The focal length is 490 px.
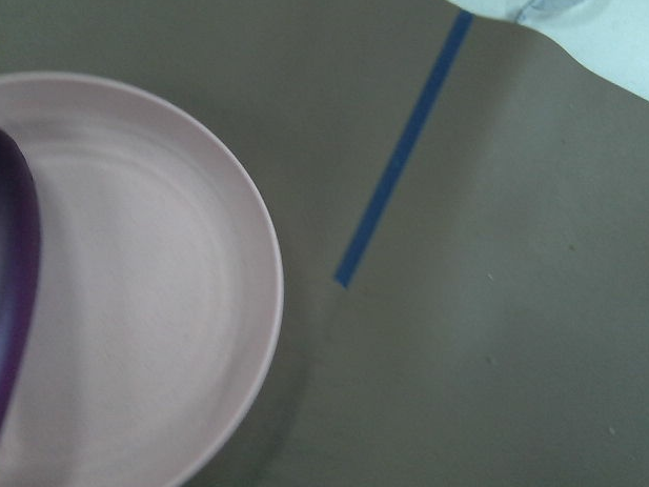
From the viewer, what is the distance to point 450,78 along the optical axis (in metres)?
0.301

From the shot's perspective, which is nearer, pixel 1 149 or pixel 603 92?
pixel 1 149

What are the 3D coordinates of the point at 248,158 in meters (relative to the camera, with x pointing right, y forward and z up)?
(-0.043, 0.278, 0.048)

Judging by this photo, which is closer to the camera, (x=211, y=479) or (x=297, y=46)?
(x=211, y=479)

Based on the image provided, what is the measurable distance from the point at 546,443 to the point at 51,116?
326 millimetres

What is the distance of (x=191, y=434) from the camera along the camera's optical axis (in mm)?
241

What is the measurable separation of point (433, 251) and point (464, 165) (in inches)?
2.23

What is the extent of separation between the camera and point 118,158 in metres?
0.264

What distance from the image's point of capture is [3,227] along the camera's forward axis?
0.211 meters

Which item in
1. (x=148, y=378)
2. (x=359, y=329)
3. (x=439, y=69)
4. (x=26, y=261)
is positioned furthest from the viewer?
(x=439, y=69)

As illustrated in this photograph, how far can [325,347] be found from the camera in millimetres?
268

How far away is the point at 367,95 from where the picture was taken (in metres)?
0.292

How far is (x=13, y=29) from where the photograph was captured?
27.0cm

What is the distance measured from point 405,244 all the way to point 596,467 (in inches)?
6.75

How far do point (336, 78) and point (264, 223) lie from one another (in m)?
0.104

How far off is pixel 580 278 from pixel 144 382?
0.256m

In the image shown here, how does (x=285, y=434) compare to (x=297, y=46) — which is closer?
(x=285, y=434)

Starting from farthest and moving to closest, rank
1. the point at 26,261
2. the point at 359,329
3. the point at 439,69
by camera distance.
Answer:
1. the point at 439,69
2. the point at 359,329
3. the point at 26,261

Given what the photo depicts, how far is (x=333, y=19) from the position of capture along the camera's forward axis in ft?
0.973

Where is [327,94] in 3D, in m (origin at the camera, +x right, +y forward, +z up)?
(0.002, 0.289, 0.088)

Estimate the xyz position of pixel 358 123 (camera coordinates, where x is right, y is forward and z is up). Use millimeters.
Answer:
(20, 289, 71)

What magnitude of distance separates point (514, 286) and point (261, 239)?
0.500 feet

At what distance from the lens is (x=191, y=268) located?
26.1 centimetres
